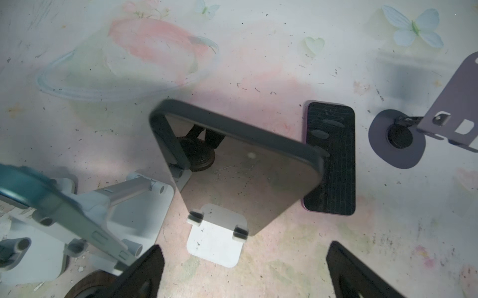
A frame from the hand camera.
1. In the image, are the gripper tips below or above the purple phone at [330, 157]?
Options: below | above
below
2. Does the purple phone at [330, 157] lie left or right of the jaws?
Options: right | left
right
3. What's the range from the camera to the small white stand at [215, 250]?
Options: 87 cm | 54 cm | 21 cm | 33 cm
21 cm
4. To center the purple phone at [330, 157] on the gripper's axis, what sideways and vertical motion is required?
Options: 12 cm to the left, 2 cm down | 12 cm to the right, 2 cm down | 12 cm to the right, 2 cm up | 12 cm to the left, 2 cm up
12 cm to the right, 2 cm down
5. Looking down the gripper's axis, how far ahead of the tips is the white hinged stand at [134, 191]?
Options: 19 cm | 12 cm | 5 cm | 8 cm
8 cm
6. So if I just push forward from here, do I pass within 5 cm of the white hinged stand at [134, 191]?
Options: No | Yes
No
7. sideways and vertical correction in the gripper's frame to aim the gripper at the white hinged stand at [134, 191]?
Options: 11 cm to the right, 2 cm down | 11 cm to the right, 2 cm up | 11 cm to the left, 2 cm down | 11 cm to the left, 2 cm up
11 cm to the left, 2 cm down
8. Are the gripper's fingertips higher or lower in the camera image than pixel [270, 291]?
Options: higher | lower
higher
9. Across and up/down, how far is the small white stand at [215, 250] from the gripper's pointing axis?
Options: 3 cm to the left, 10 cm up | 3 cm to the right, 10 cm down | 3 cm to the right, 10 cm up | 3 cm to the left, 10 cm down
3 cm to the left, 10 cm down
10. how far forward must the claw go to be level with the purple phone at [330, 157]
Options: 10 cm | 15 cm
15 cm
